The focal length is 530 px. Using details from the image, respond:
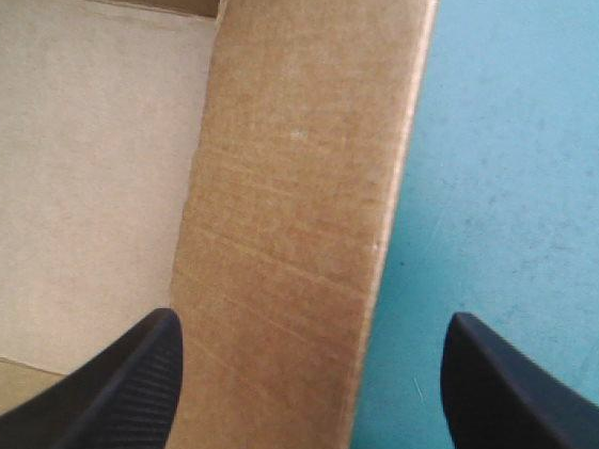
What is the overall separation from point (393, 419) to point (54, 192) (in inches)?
7.55

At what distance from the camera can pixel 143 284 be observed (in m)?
0.254

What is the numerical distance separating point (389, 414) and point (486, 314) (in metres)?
0.063

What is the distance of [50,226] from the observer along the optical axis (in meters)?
0.258

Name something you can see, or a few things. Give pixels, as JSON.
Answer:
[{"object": "brown wall", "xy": [297, 224]}, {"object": "cover", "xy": [297, 139]}]

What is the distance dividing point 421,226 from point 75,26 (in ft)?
0.614

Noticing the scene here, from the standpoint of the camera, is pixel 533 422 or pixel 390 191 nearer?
pixel 533 422

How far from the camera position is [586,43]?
22.0 centimetres

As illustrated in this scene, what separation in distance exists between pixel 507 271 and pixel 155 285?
0.529ft

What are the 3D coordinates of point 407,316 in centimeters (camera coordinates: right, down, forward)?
(4.9, 4.1, 23.9)

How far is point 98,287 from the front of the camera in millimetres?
257

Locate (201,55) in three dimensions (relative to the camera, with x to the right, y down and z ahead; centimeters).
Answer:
(-4.5, -7.8, 24.3)

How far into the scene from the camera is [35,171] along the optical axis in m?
0.257

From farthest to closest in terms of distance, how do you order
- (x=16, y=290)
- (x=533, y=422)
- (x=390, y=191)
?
(x=16, y=290), (x=390, y=191), (x=533, y=422)

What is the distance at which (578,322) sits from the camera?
229 mm

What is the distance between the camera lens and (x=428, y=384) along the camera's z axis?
0.240 metres

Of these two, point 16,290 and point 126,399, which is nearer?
point 126,399

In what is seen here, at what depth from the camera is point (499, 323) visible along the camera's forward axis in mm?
234
